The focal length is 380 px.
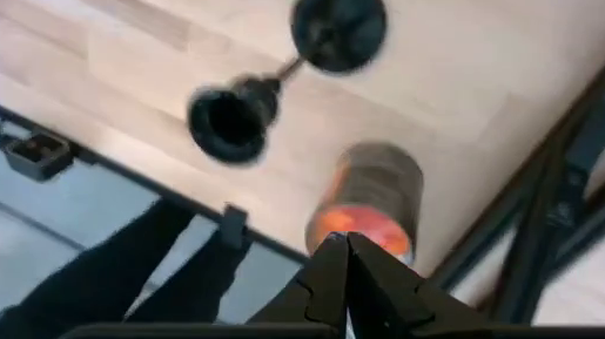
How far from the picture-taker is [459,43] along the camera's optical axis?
262 mm

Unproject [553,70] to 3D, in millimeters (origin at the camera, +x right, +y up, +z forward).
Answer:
(169, 66, 252)

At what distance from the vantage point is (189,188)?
429mm

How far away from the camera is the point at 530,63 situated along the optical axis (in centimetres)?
25.5

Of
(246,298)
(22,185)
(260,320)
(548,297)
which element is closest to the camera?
(260,320)

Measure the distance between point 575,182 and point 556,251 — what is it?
1.78 inches

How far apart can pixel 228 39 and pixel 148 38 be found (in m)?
0.082

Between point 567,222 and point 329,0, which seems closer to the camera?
point 567,222

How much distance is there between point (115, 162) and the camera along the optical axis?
1.467 feet

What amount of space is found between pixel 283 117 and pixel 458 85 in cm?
14.7

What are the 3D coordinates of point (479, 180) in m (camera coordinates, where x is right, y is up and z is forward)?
(0.147, -0.009, 0.309)

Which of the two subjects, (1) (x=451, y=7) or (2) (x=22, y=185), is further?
(2) (x=22, y=185)

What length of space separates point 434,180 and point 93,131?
372 millimetres

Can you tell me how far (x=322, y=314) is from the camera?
59mm

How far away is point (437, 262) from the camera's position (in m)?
0.367

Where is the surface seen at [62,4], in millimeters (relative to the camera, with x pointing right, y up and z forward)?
(-223, 154, 356)

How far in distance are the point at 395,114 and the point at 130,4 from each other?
0.808 ft

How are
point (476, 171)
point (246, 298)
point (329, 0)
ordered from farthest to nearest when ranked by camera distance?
point (246, 298), point (476, 171), point (329, 0)

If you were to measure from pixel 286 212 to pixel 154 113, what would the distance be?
6.67 inches

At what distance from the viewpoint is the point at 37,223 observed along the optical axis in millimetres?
2609

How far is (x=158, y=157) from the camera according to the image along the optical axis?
42.1 centimetres

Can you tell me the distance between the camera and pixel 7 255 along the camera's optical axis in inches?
118.64

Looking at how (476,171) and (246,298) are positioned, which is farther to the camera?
(246,298)
